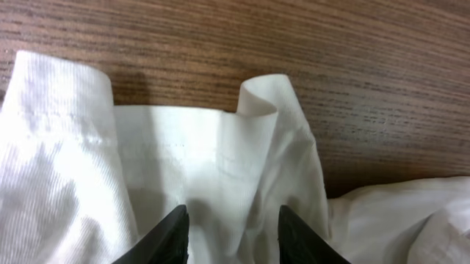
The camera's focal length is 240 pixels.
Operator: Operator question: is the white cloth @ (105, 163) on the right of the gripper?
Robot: no
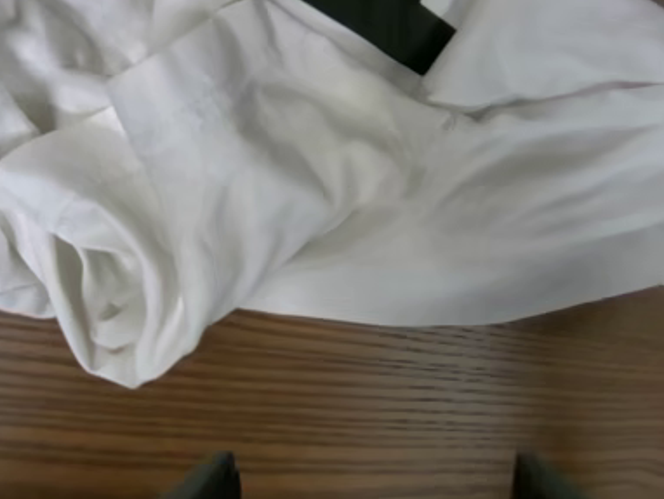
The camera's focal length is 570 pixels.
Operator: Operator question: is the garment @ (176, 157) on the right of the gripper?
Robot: no
